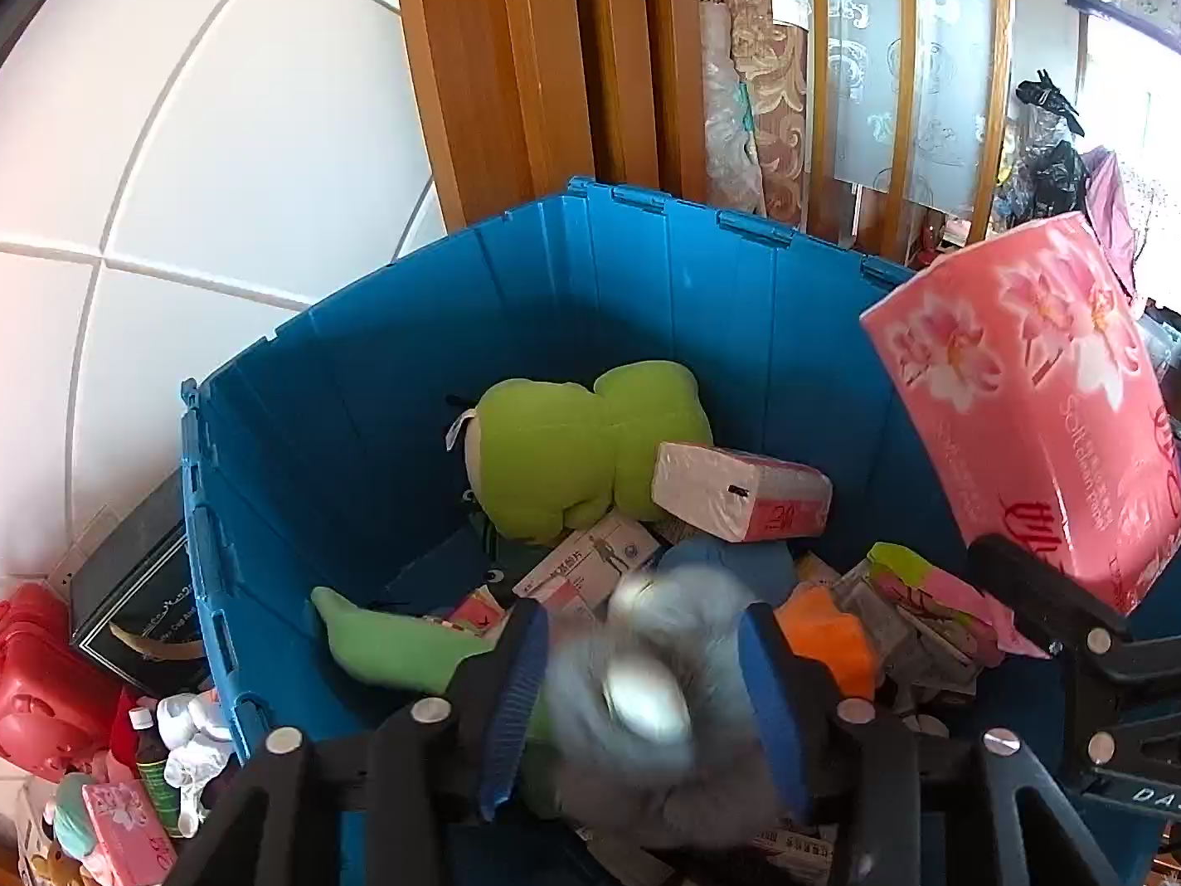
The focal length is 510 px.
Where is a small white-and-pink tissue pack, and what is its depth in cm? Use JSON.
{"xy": [739, 496], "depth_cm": 31.2}
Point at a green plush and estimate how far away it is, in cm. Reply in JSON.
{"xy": [550, 451], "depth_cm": 36.5}
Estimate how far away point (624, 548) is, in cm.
41.7
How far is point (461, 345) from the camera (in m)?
0.42
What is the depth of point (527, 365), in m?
0.48
